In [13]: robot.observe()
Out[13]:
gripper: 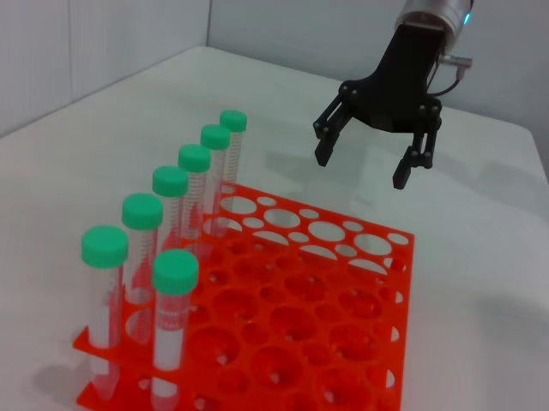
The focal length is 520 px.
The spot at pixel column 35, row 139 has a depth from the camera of 54.5 centimeters.
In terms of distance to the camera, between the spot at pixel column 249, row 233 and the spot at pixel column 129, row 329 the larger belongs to the spot at pixel column 249, row 233.
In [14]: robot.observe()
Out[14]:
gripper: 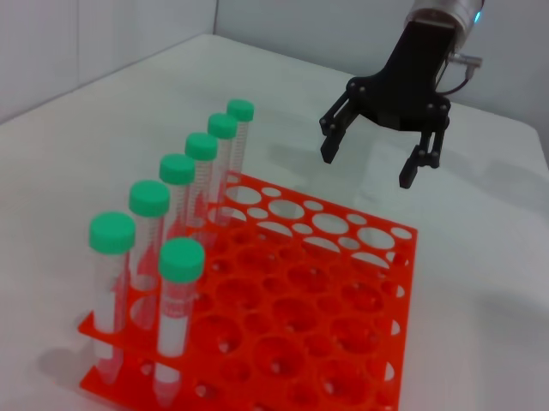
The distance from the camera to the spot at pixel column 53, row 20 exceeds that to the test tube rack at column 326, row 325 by 23.8 centimeters.
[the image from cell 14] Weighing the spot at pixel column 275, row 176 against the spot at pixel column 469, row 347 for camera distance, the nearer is the spot at pixel column 469, row 347.
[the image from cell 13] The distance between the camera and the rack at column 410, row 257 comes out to 37.9 centimeters.
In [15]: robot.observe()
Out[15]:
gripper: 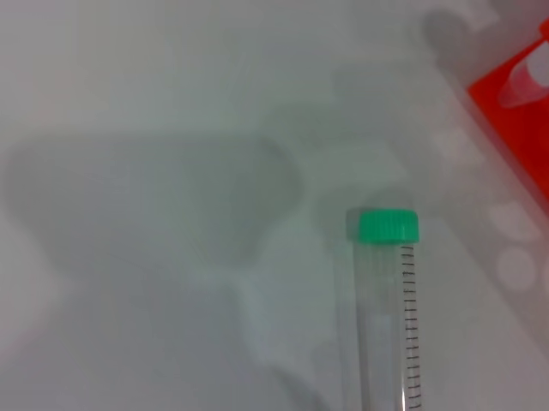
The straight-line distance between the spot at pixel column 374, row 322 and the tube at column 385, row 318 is 0.5 centimeters.
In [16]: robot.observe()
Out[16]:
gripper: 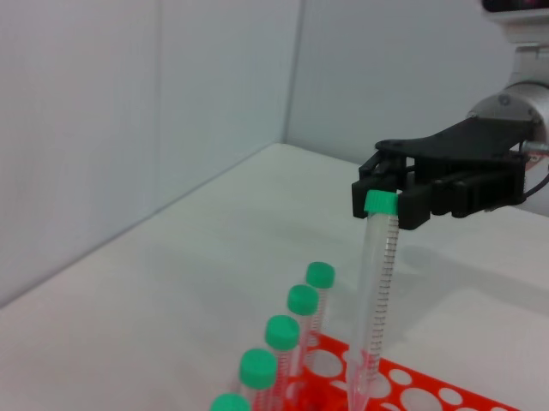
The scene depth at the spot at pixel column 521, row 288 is 61.7 centimeters.
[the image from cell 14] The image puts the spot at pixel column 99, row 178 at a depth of 48.4 centimeters.
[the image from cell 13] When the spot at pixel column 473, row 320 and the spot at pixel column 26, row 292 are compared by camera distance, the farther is the spot at pixel column 473, row 320.
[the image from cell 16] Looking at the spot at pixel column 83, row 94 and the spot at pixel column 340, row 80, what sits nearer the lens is the spot at pixel column 83, row 94.
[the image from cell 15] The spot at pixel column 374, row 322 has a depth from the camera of 19.2 centimeters.
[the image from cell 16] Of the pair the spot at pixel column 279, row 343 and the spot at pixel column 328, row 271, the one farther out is the spot at pixel column 328, row 271.
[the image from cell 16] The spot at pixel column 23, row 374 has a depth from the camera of 40.2 centimeters.
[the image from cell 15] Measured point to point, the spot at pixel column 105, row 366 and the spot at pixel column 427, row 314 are 11.6 centimeters apart.
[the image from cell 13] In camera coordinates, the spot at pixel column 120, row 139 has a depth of 57.9 centimeters.
